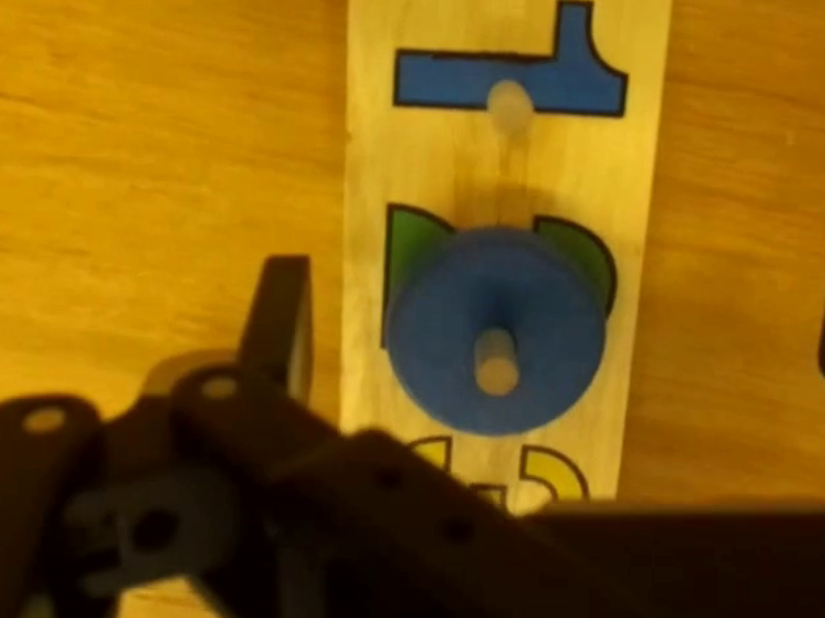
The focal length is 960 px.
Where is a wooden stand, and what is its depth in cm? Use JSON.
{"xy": [467, 12], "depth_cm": 16.6}
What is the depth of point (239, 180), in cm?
17.9
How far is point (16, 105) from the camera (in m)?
0.177
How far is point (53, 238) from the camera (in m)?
0.184
